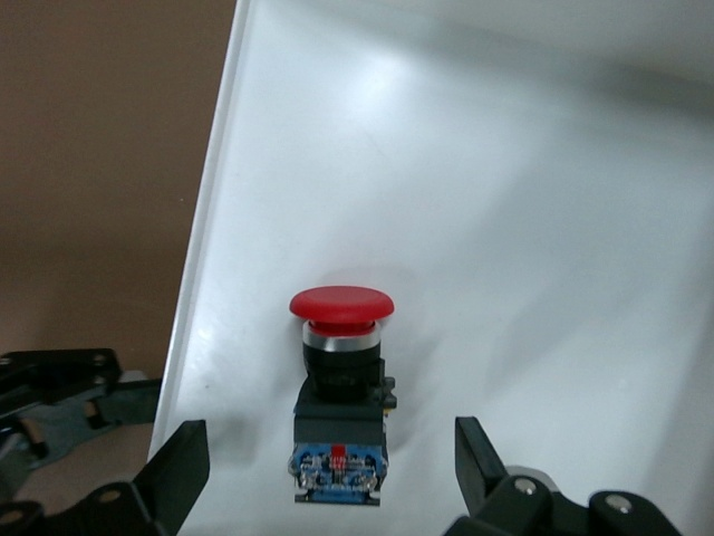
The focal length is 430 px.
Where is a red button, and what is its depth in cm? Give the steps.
Position in the image: (338, 312)
Endpoints: (291, 310), (393, 310)
Size in pixels = 393 - 291 = 102 px
True size ≈ 5.0 cm
Distance = focal length · true size / size in pixels = 430 · 5.0 / 102 = 21.1 cm
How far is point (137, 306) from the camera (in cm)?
34.5
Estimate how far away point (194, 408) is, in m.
0.25
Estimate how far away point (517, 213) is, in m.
0.24
